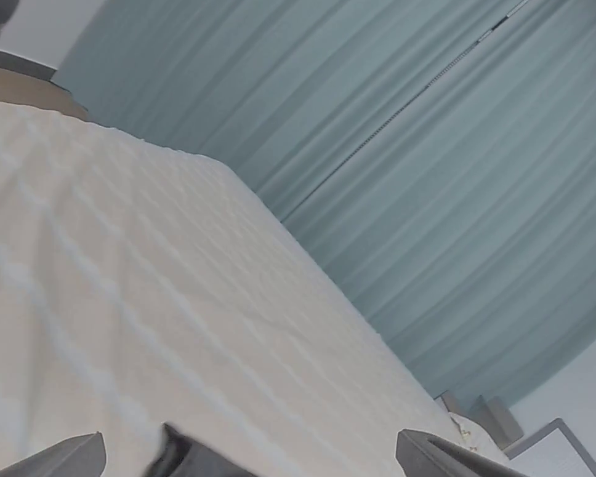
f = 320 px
[request] Tell me how far it is between point x=441, y=28 and point x=213, y=365. (Unit: feet) Format: JSON
[reply] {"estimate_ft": 5.6}
[request] how far away is point x=441, y=28 from the camera in this shot
(Unit: feet) Format: JSON
[reply] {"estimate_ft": 4.4}
[request] Distance from camera: which is greater, point x=310, y=234 or point x=213, y=365? Format: JSON
[reply] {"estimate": "point x=310, y=234"}
[request] Say the depth of point x=274, y=122. (Unit: feet) Format: JSON
[reply] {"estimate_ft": 4.8}
[request] how far is it point x=310, y=234 to point x=516, y=444
(Unit: feet) Format: JSON
[reply] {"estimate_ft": 5.3}
[request] What depth would a depth sensor at the camera report for point x=442, y=264, in feet? Format: JSON
[reply] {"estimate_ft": 4.8}
[request] What's the depth of point x=418, y=147 in this frame, in feet? Format: JSON
[reply] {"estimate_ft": 4.6}
